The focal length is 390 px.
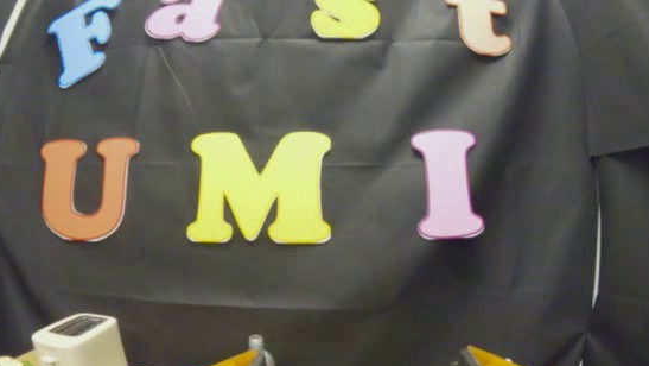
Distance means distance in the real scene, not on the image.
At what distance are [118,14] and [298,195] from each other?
2.953 feet

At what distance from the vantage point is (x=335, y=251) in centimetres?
90.5

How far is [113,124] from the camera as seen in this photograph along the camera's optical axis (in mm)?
939

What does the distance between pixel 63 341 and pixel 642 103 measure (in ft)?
4.61

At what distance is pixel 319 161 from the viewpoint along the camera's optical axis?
95.0 centimetres

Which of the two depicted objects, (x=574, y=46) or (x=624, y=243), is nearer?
(x=624, y=243)

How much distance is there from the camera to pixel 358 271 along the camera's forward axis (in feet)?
2.92

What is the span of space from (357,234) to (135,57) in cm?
85.7

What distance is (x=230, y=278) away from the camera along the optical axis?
0.90 meters

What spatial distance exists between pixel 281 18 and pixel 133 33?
1.515 ft

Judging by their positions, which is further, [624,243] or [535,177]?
[535,177]

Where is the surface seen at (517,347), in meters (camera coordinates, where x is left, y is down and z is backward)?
(-0.504, 0.488, -0.826)

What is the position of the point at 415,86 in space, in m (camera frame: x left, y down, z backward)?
(-0.235, -0.292, -0.958)

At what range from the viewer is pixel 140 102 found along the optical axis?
3.139 feet

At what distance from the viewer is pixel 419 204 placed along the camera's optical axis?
911 mm

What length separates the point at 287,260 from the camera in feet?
2.97

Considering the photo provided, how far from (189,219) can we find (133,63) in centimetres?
55.0

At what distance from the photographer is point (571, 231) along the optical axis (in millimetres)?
851

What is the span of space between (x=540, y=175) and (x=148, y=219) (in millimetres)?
1030

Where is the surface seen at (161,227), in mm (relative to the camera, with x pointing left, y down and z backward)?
(417, 122, -910)
